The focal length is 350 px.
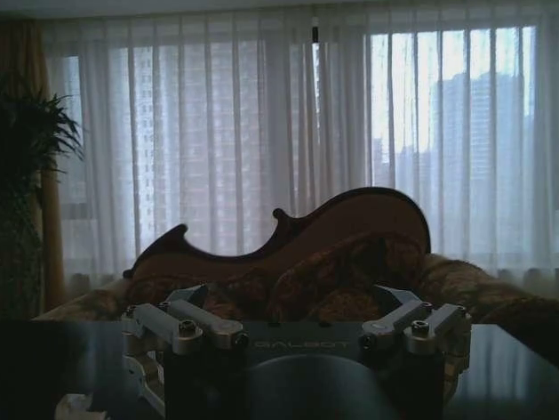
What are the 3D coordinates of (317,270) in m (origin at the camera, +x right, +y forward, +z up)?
(0.178, 1.631, -0.280)

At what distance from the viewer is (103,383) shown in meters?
0.46

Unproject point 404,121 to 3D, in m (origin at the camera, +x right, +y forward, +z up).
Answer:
(0.869, 2.423, 0.615)

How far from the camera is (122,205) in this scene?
2.53 m

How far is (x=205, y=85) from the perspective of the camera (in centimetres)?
245.8

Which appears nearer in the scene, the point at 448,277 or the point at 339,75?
the point at 448,277

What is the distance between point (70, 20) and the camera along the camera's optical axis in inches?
96.37

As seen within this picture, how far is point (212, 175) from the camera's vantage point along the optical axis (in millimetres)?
2482

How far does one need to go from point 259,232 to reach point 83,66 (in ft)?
5.80

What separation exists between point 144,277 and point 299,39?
73.67 inches

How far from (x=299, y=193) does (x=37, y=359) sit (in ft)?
6.69

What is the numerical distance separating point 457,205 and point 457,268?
1.13 meters

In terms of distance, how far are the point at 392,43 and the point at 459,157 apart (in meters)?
0.92

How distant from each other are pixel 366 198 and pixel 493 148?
1197 mm

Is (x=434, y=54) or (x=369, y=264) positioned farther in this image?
(x=434, y=54)

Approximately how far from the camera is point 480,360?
0.53m

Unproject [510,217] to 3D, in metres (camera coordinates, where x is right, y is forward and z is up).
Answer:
(1.586, 2.393, -0.052)

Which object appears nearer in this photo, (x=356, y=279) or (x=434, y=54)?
(x=356, y=279)

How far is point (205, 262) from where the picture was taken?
1872 millimetres

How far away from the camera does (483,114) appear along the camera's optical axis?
238.1 cm

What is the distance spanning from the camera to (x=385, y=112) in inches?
95.71
